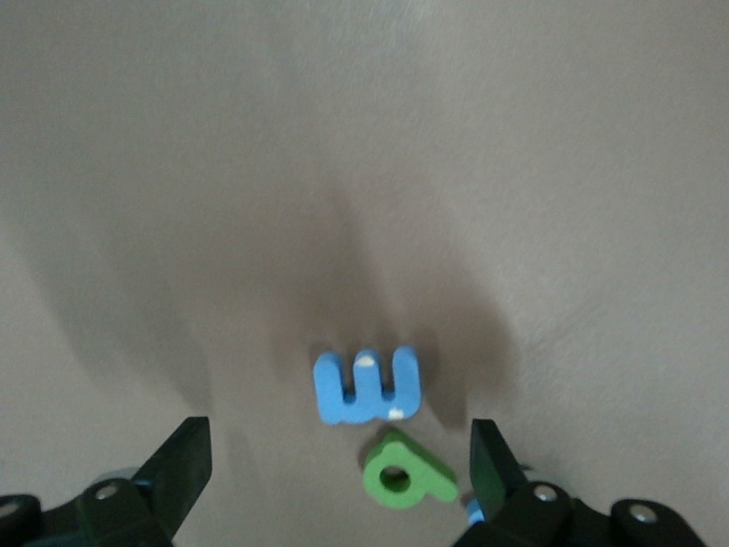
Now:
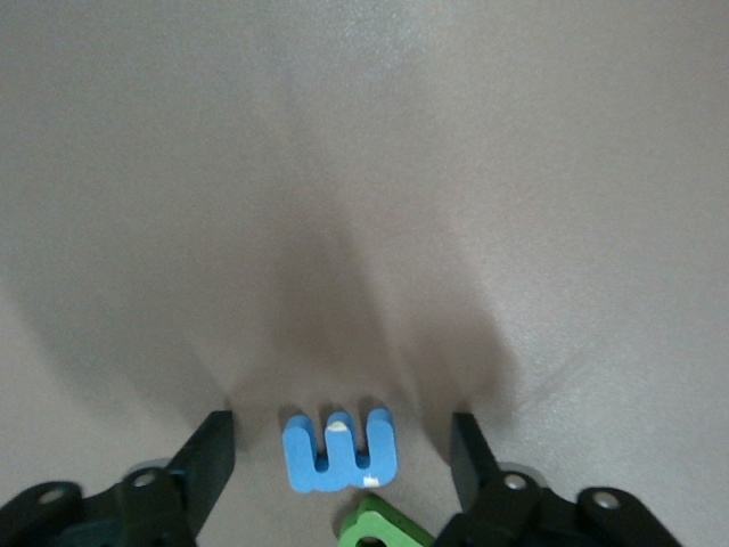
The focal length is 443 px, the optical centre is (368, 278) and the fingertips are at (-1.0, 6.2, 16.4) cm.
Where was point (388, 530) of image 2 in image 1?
[411, 460]
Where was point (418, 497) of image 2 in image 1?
[439, 432]
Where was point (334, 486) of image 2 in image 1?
[361, 417]
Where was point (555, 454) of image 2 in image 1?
[567, 392]
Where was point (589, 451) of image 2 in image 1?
[601, 391]
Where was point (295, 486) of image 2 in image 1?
[324, 417]
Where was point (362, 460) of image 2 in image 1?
[388, 394]
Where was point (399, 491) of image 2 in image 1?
[421, 425]
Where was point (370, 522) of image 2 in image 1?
[394, 452]
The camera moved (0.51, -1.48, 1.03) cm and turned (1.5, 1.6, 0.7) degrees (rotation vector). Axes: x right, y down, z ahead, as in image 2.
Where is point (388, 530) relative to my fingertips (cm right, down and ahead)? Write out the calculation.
Same point in image 1: (411, 460)
Lens distortion: small
Corrected for the turn = (411, 460) rotated by (-1.5, -1.6, -0.7) degrees = (401, 473)
Disparity in y = 473 − 530 = -57 px
Pixels from centre = 473 − 278 = 195 px
Depth = (focal length × move down − pixels from centre × move ahead) ÷ disparity = (443 × (-1.48) − 195 × 1.03) ÷ (-57) = (-655.64 − 200.85) ÷ (-57) = -856.49 ÷ (-57) = 15.0 cm
Right of the camera = (x − centre x) × depth ÷ focal length = (388 − 368) × 15.0 ÷ 443 = 0.7 cm
Down from the camera = (y − centre y) × depth ÷ focal length = (530 − 278) × 15.0 ÷ 443 = 8.5 cm
Offset = (right, down, depth) − fingertips = (0.7, 8.5, 15.0) − (-1.0, 6.2, 16.4) = (1.7, 2.3, -1.4) cm
Would closing now pinch that exact spot? no
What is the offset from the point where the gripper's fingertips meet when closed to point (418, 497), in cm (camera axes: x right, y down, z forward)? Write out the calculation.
Same point in image 1: (439, 432)
Lens distortion: small
Corrected for the turn = (439, 432) rotated by (-1.5, -1.6, -0.7) degrees = (429, 444)
Disparity in y = 444 − 497 = -53 px
Pixels from centre = 444 − 278 = 166 px
Depth = (focal length × move down − pixels from centre × move ahead) ÷ disparity = (443 × (-1.48) − 166 × 1.03) ÷ (-53) = (-655.64 − 170.98) ÷ (-53) = -826.62 ÷ (-53) = 15.6 cm
Right of the camera = (x − centre x) × depth ÷ focal length = (418 − 368) × 15.6 ÷ 443 = 1.8 cm
Down from the camera = (y − centre y) × depth ÷ focal length = (497 − 278) × 15.6 ÷ 443 = 7.7 cm
Offset = (right, down, depth) − fingertips = (1.8, 7.7, 15.6) − (-1.0, 6.2, 16.4) = (2.8, 1.5, -0.8) cm
Would closing now pinch that exact spot? maybe
